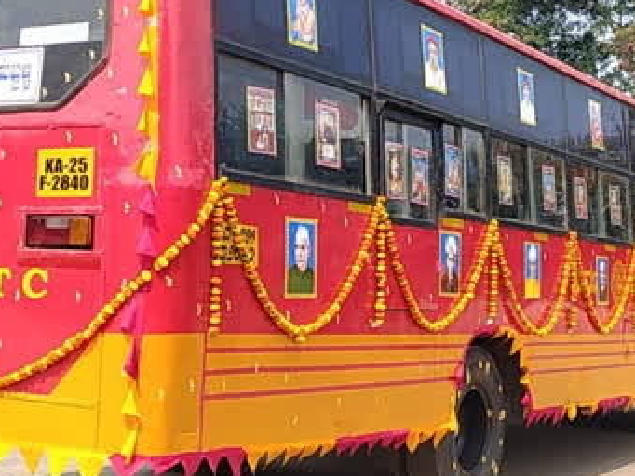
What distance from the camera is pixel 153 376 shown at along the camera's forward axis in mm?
4569

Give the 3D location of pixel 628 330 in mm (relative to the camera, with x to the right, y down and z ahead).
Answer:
(2673, 783, 9886)

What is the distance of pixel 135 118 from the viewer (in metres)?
4.67

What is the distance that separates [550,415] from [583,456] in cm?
201

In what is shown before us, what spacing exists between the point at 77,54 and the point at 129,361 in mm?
1376

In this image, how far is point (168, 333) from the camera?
461 centimetres

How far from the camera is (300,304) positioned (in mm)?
5461

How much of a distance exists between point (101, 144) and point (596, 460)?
662cm

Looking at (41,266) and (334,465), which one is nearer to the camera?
(41,266)

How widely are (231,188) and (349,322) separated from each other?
1.26 meters

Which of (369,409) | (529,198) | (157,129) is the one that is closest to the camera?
(157,129)

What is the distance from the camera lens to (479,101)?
24.5 feet

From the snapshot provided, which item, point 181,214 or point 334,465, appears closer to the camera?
point 181,214

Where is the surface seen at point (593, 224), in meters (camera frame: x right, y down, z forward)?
(2.22, -0.12, 9.16)

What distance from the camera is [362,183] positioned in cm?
600

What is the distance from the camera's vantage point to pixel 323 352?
5.63 m

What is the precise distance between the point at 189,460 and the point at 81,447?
0.45m

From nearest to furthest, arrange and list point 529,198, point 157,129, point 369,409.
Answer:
point 157,129 → point 369,409 → point 529,198

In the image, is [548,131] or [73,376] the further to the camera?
[548,131]

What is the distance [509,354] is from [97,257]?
3.92 m

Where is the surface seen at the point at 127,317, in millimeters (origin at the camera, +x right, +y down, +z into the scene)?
(-774, 320, 4572)

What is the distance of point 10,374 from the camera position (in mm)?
4850

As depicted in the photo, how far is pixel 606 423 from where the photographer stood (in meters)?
12.6
